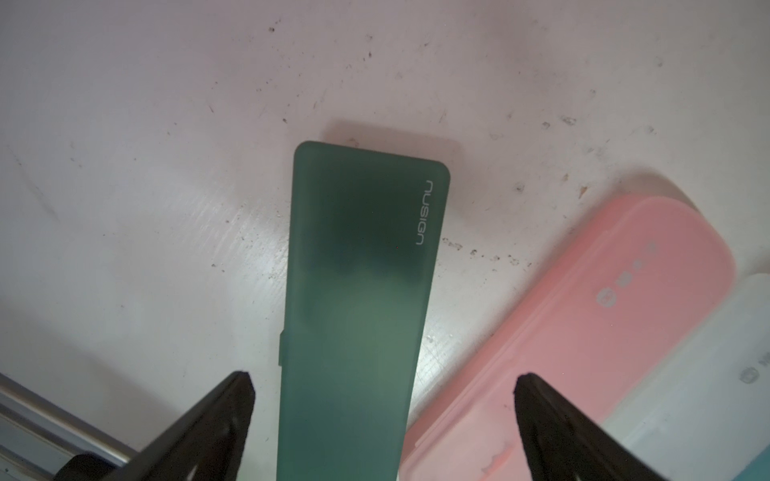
Prompt: Report fingertip-to-dark green case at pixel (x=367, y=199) range. [cm]
Response: 7.0 centimeters

